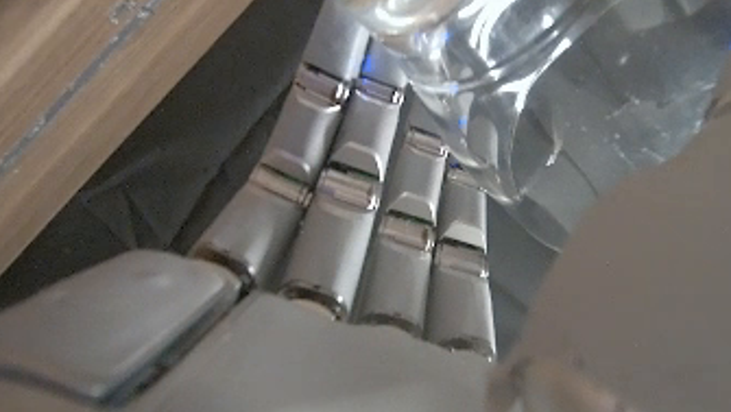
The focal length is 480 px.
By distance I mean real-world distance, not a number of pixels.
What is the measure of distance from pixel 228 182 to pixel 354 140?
0.44 meters

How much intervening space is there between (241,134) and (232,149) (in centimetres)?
1.8

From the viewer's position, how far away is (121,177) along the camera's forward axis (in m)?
0.53

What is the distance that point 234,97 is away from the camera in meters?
0.53

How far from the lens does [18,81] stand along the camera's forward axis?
0.22m

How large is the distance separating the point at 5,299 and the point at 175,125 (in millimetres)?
230

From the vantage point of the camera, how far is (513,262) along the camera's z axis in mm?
615

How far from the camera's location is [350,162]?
123 mm

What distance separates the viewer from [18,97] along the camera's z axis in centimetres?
22.8

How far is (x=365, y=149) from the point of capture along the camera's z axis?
0.12 metres

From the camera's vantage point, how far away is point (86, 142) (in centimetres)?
39.2

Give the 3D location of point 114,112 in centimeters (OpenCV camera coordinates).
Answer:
(-18.3, -6.4, 39.3)

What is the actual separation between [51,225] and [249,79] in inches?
9.20

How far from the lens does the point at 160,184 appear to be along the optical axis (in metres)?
0.53

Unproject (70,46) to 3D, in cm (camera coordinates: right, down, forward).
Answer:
(-12.7, -6.4, 23.5)

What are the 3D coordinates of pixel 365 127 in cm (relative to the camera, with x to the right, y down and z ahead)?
(0.1, -1.9, 12.8)

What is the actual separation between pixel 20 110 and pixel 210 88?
0.29m
